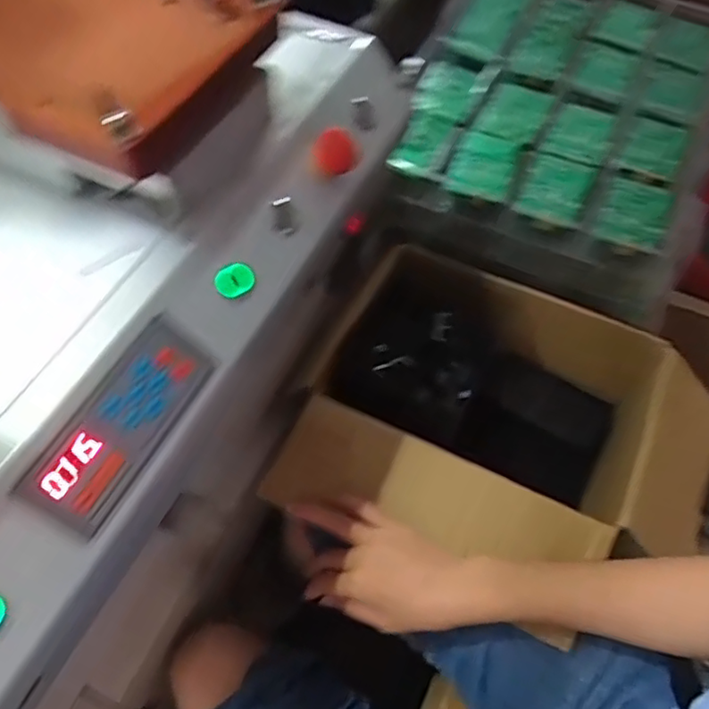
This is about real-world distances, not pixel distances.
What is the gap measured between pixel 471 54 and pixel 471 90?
54mm

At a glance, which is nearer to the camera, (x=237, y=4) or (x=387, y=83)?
(x=237, y=4)

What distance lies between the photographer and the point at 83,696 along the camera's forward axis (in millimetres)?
501

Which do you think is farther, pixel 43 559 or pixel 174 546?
pixel 174 546

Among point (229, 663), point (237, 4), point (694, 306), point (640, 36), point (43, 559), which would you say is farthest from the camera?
point (694, 306)

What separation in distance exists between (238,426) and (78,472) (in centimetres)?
32.6

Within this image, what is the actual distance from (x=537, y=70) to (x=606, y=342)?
334 millimetres

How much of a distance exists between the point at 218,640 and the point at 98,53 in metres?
0.489

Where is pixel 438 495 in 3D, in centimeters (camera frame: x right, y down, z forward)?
(7.4, 12.5, 52.8)

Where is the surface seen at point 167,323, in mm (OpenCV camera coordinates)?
(-100, -16, 327)

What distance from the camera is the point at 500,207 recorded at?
62.7 cm

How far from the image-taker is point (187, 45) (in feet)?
1.231

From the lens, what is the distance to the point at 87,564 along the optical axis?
286 millimetres

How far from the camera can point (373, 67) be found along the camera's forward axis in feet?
1.532

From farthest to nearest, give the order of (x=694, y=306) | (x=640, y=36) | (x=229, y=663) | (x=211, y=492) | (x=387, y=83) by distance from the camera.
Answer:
(x=694, y=306) > (x=640, y=36) > (x=211, y=492) > (x=229, y=663) > (x=387, y=83)

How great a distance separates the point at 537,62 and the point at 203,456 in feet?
1.949

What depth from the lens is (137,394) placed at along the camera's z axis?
310 mm

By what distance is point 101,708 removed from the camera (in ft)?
1.659

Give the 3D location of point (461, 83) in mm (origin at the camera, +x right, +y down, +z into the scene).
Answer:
(121, -305, 718)

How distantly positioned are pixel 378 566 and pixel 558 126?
1.670 ft

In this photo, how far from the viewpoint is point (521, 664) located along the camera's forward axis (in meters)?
0.494

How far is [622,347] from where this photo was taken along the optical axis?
64.1 centimetres

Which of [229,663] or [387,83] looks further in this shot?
[229,663]
